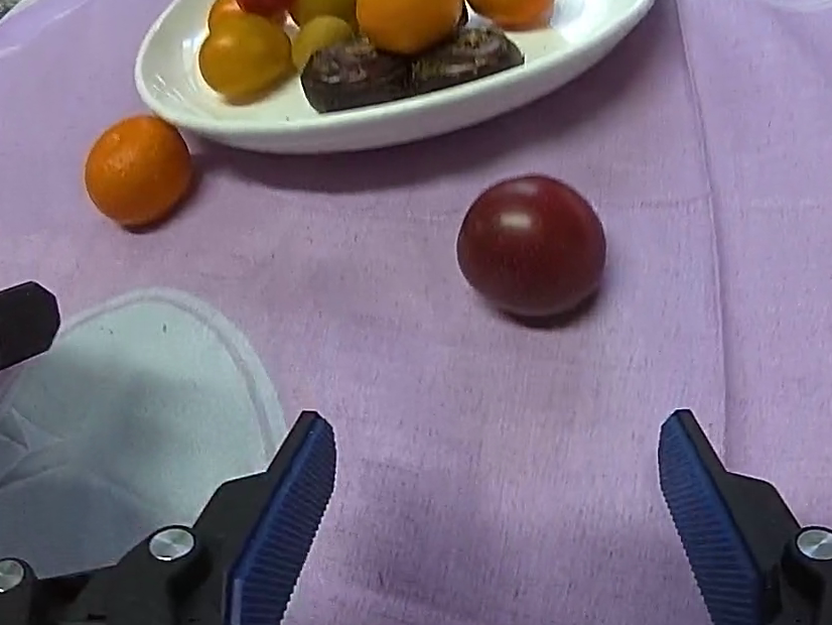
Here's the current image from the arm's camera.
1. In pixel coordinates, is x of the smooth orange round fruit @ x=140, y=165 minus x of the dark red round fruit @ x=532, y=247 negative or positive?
negative
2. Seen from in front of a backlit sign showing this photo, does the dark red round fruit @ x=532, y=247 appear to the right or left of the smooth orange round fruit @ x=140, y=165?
right
